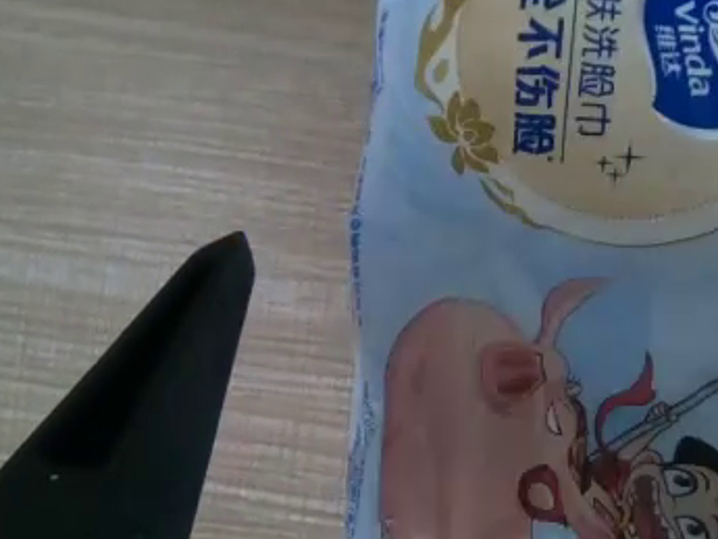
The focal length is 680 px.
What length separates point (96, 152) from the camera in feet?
0.742

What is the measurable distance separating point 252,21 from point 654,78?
0.160 m

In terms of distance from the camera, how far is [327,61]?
214 millimetres

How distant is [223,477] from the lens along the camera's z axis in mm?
207

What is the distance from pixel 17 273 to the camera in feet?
0.744

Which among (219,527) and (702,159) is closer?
(702,159)

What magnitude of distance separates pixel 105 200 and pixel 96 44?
5.1cm

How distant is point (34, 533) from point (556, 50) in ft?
0.275

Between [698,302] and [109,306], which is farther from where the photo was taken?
[109,306]

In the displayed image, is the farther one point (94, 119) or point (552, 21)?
point (94, 119)

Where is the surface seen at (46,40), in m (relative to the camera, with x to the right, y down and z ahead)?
(-0.098, -0.073, 0.234)

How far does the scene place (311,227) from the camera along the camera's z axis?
0.687 feet

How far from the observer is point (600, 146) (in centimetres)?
8.9

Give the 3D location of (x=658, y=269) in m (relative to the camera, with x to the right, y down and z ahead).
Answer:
(0.040, 0.000, 0.087)

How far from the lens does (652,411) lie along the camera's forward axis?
86 millimetres

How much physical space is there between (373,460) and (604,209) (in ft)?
0.159

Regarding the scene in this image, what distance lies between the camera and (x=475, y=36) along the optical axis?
93 mm
